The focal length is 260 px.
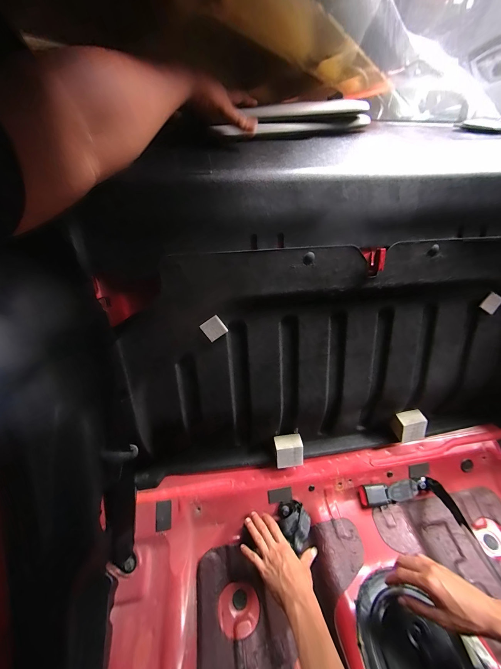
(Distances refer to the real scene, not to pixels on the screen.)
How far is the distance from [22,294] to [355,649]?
88.5 cm

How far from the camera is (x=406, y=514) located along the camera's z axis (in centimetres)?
68.1

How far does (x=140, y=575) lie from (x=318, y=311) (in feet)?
2.327

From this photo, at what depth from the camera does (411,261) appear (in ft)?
1.716

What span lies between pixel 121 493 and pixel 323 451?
1.624 ft

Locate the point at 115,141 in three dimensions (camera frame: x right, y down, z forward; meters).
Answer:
(-0.146, -0.209, 0.284)

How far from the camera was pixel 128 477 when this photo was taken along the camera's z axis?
1.920ft

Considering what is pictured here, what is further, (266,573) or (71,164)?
(266,573)

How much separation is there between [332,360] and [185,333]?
0.331 metres

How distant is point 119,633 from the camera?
546 millimetres

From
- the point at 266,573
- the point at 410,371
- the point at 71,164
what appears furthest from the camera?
the point at 410,371

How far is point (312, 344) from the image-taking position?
22.39 inches

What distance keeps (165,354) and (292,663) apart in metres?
0.658

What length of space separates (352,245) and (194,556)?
780 mm

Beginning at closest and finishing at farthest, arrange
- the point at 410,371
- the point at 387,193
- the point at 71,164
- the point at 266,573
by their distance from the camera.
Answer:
1. the point at 71,164
2. the point at 387,193
3. the point at 266,573
4. the point at 410,371

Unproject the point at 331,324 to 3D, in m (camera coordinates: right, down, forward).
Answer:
(0.175, -0.022, 0.565)

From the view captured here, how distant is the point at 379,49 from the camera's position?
0.565 m

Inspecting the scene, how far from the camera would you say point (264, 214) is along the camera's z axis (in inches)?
17.81

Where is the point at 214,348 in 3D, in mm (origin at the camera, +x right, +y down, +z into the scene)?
(-75, 30, 536)

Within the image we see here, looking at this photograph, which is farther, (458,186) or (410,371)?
(410,371)

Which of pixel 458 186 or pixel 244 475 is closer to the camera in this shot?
pixel 458 186

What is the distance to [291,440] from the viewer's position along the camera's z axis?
2.139 feet

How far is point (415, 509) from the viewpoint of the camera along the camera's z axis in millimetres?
701
